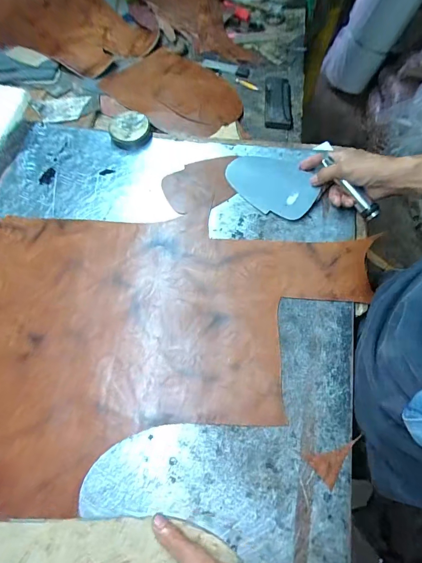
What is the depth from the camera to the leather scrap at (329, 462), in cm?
39.9
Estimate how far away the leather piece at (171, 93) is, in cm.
70.3
